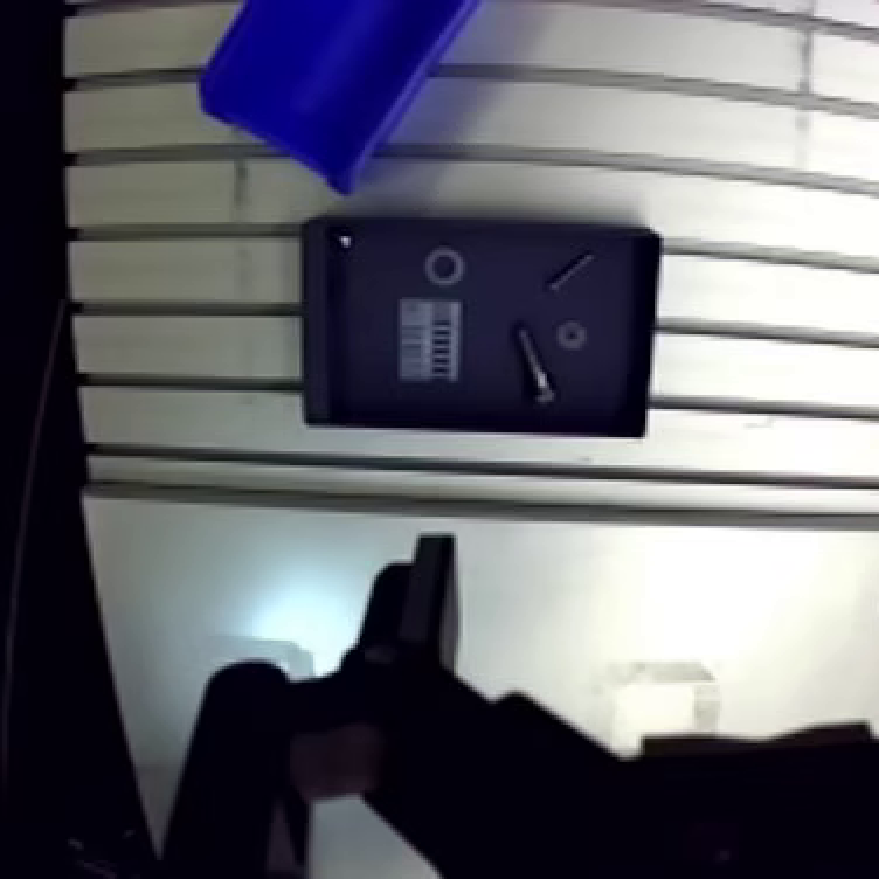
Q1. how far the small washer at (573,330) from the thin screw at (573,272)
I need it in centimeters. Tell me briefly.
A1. About 3.7 centimeters, straight-line.

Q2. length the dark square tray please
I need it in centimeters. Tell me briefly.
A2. 21.1 centimeters.

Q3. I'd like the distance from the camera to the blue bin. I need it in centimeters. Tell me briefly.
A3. 49.7 centimeters from the camera.

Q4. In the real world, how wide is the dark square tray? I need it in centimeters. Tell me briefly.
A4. Maybe 13.3 centimeters.

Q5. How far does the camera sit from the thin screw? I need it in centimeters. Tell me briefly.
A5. About 53.3 centimeters from the camera.

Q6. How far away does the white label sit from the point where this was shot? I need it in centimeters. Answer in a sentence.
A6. The camera is 54.9 centimeters from the white label.

